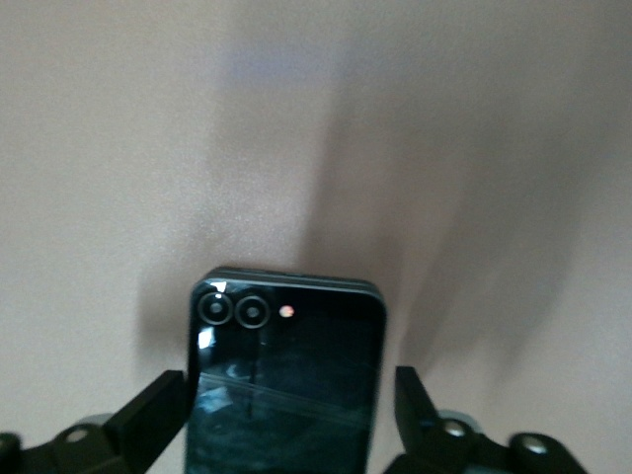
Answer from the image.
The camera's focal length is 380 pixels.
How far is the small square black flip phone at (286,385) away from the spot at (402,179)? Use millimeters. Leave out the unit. 89
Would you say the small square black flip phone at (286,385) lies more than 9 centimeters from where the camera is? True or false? True
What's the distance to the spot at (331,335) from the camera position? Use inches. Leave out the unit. 6
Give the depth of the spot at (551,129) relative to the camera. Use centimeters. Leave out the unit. 14
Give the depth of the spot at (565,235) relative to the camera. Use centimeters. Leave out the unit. 15
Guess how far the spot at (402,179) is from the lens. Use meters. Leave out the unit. 0.15
